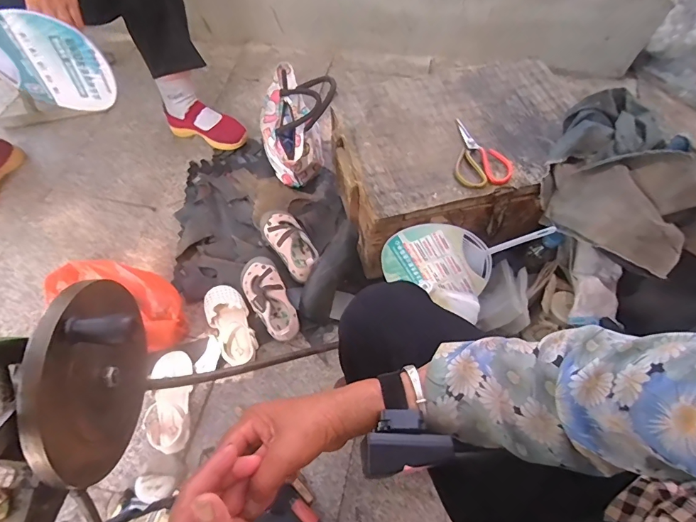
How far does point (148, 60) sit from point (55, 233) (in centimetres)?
45.5

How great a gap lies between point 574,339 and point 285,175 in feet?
2.559

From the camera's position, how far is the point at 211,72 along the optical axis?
1.211 meters

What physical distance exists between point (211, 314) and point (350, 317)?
47.3 centimetres

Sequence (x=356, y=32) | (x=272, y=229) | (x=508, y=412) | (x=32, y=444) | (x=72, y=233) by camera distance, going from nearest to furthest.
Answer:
(x=32, y=444)
(x=508, y=412)
(x=272, y=229)
(x=72, y=233)
(x=356, y=32)

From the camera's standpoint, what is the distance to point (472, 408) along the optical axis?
0.324m

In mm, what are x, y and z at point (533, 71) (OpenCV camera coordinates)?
(384, -391, 847)

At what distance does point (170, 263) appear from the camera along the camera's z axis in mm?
900

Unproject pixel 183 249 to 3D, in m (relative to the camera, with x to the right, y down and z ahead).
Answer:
(-0.361, -0.024, 0.883)

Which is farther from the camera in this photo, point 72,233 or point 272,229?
point 72,233

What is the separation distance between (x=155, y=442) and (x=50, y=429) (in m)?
0.494

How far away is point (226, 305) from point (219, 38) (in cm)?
92.0

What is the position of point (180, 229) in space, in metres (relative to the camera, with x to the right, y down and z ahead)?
(-0.387, -0.071, 0.933)

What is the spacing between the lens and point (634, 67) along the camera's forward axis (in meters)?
1.049

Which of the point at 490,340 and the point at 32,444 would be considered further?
the point at 490,340

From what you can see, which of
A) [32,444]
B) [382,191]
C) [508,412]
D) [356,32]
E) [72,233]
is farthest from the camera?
[356,32]

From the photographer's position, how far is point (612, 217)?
24.72 inches

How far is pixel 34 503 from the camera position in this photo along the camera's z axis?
0.956ft

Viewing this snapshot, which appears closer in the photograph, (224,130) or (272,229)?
(272,229)

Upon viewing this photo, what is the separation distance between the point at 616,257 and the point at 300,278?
0.555 meters

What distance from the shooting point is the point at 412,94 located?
0.845m

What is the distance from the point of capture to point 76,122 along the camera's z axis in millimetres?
1129

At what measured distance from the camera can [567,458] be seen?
1.048 feet
